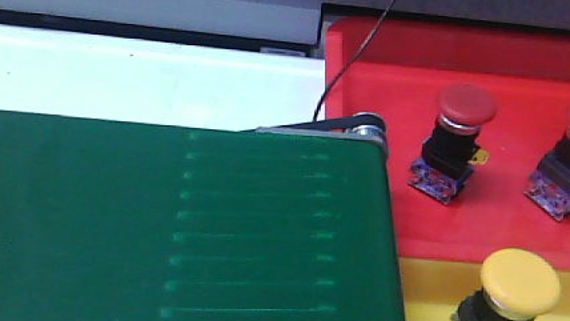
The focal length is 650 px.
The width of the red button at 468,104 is 3.5 cm.
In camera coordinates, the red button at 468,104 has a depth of 40.5 cm.
